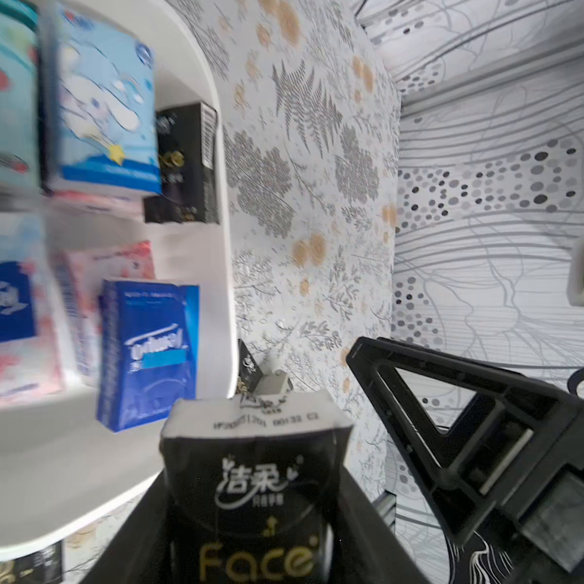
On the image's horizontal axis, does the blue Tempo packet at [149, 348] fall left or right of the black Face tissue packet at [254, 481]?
left

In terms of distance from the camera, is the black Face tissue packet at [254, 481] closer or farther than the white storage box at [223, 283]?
closer

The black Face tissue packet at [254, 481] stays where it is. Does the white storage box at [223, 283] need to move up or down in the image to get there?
down

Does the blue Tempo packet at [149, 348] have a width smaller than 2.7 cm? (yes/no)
no

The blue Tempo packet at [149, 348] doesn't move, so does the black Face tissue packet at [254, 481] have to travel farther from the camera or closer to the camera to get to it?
farther

